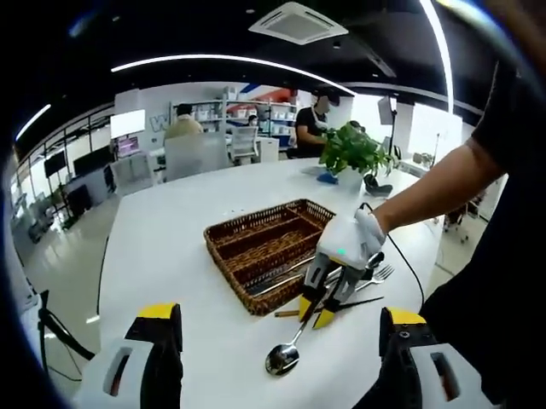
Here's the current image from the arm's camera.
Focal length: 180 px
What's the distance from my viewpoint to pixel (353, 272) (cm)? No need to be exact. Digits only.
26
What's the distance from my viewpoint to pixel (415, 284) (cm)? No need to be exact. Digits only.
35
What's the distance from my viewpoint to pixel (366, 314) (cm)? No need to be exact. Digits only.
29
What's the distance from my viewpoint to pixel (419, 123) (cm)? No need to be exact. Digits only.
335
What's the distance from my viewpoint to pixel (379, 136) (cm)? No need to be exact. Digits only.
420
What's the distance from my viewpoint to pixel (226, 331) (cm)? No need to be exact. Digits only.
25
